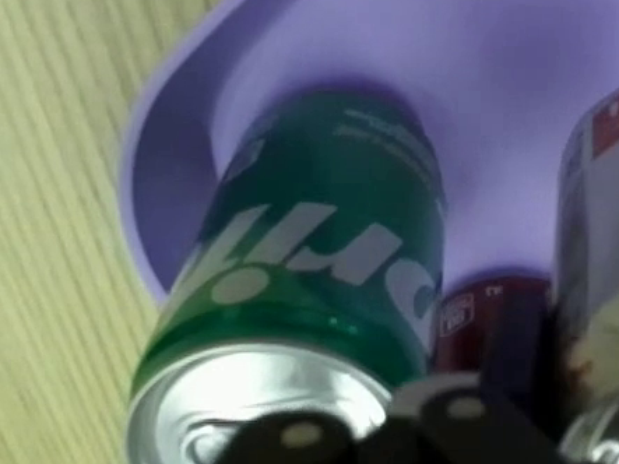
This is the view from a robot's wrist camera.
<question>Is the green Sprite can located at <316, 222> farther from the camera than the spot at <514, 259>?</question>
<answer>No</answer>
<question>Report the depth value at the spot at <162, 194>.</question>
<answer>I'd say 273 millimetres.</answer>
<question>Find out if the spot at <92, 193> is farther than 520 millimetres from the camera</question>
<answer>No</answer>
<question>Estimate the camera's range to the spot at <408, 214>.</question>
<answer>Depth: 228 millimetres.</answer>
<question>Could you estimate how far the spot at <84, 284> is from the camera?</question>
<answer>The camera is 315 millimetres from the spot at <84, 284>.</answer>
